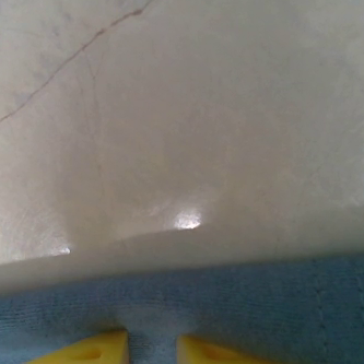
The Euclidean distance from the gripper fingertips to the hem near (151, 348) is 0.010 m.
